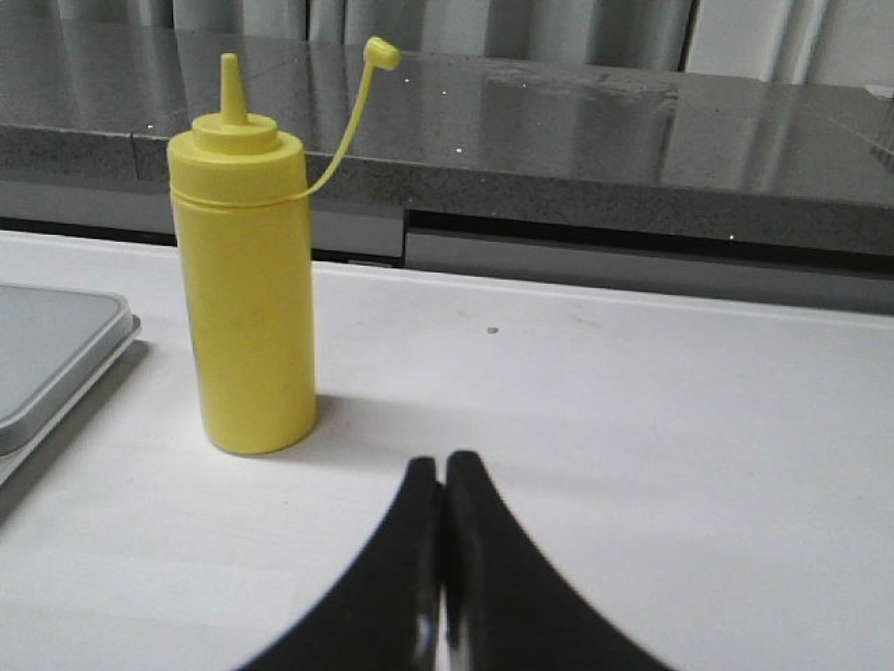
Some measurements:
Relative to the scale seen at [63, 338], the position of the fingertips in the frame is lower.
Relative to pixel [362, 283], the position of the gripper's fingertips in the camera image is lower.
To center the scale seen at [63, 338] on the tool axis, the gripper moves 221 mm left and 78 mm down.
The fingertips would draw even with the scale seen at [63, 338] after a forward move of 266 mm.
